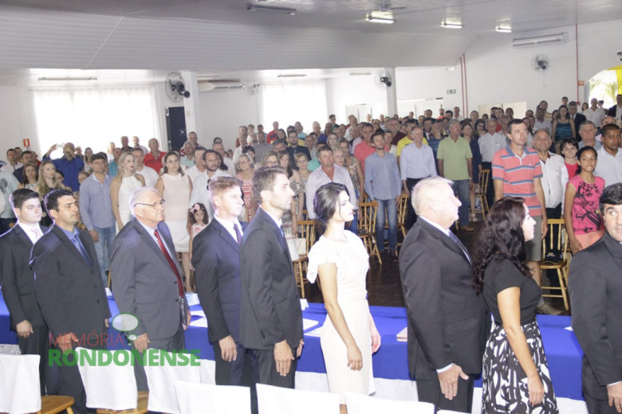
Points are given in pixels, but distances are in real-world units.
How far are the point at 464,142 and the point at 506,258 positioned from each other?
21.9ft

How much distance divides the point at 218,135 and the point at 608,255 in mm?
17429

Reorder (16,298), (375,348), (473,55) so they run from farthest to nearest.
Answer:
(473,55) → (16,298) → (375,348)

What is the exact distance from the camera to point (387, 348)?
3717 mm

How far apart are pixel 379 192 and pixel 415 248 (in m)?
5.20

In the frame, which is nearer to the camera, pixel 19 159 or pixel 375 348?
pixel 375 348

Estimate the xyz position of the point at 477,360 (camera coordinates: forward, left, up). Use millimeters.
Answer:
(2805, -718, -663)

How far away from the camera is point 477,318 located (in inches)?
111

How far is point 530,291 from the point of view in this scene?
8.62 ft

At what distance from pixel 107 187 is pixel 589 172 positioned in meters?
4.94

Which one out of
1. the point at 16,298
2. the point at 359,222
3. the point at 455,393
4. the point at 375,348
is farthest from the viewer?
the point at 359,222

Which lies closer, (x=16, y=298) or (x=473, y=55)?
(x=16, y=298)

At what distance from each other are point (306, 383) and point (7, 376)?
171cm

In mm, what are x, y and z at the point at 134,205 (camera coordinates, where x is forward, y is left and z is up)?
(3609, 982, 11)

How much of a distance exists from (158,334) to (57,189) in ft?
3.89

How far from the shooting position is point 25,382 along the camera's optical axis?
3.34m

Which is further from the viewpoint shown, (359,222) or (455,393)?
(359,222)

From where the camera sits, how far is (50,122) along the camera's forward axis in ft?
51.5

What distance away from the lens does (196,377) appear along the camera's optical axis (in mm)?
3219

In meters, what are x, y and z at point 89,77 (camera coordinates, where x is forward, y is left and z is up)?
(14.30, 4.87, 2.85)

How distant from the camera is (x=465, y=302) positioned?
2787mm

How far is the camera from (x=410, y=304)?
9.05ft

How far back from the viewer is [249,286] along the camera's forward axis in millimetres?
3064
